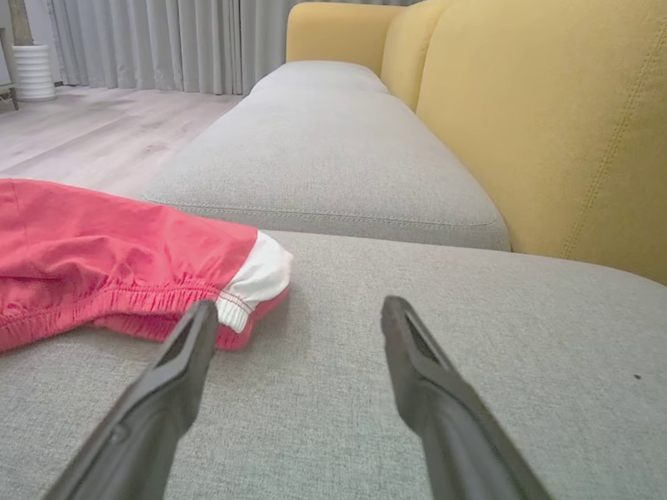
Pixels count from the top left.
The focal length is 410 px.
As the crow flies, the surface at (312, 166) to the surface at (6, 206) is forty-four centimetres.
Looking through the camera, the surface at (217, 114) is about two hundred eighty-two centimetres away.
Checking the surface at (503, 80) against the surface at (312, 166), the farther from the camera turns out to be the surface at (503, 80).
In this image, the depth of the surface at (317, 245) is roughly thirty-nine centimetres.
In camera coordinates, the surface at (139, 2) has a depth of three hundred thirty-three centimetres.
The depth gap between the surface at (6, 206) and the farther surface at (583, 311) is seven centimetres.
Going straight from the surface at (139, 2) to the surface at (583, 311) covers four hundred eight centimetres.
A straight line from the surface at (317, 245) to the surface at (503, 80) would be fifty-seven centimetres long.
